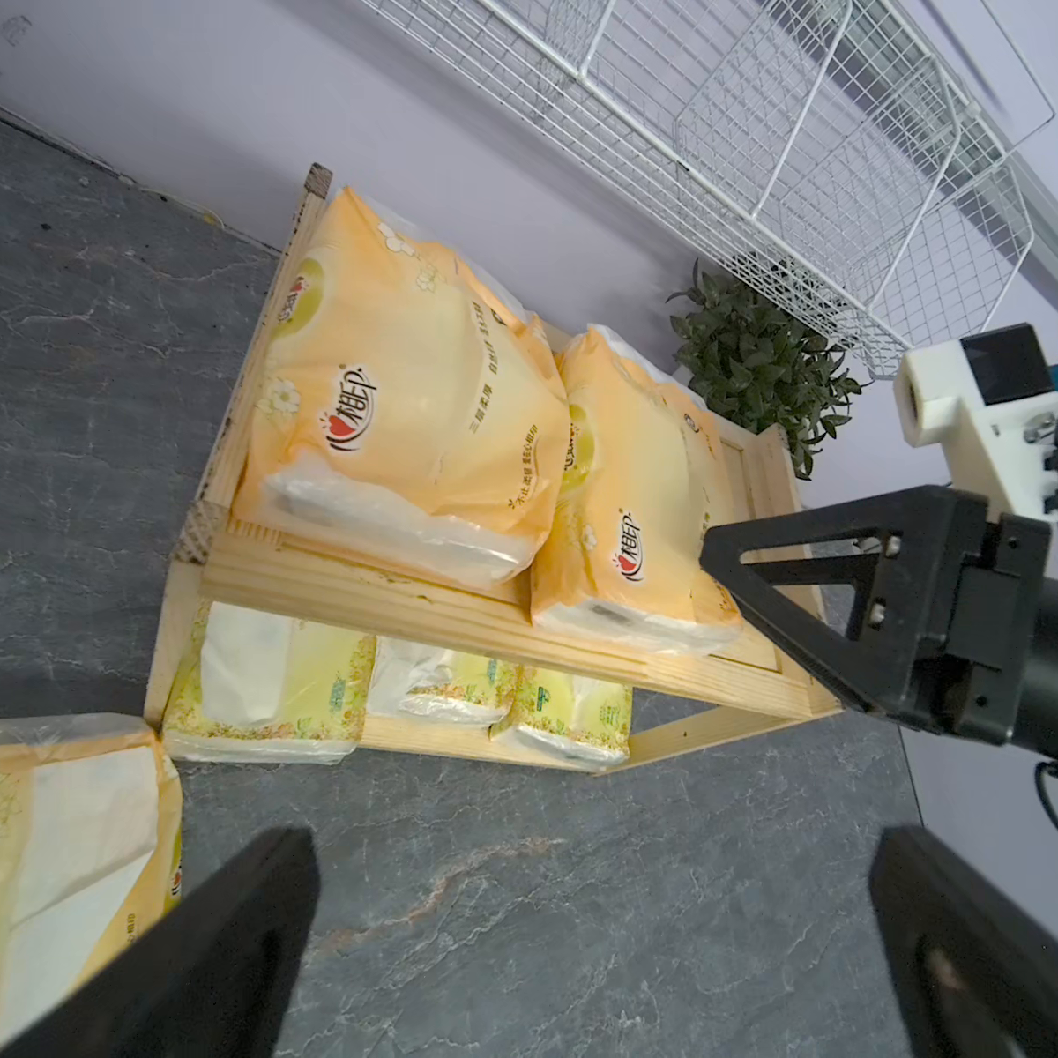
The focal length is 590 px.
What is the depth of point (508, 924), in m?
0.396
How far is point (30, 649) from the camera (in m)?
0.316
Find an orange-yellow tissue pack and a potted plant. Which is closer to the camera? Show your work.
Orange-yellow tissue pack: pixel (408, 413), depth ≈ 19.7 cm
Potted plant: pixel (766, 368), depth ≈ 49.1 cm
Comparison: 19.7 < 49.1
Closer to the camera: orange-yellow tissue pack
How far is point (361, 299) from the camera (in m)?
0.206
